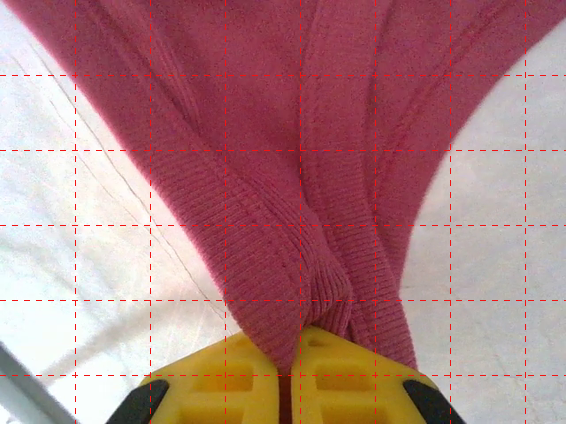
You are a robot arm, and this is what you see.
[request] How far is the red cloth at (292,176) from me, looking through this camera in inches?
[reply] 4.0 in
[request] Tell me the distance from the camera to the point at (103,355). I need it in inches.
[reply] 5.8 in
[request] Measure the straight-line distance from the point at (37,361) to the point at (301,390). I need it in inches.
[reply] 5.7 in
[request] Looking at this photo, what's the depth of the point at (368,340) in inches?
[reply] 3.9 in
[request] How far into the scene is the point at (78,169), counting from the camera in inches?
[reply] 4.7 in
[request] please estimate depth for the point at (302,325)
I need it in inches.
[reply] 3.3 in
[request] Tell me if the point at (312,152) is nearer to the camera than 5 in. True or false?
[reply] true
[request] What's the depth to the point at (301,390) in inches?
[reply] 2.4 in
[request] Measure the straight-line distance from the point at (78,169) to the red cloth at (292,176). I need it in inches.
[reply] 2.9 in
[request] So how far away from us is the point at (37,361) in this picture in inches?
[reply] 5.9 in
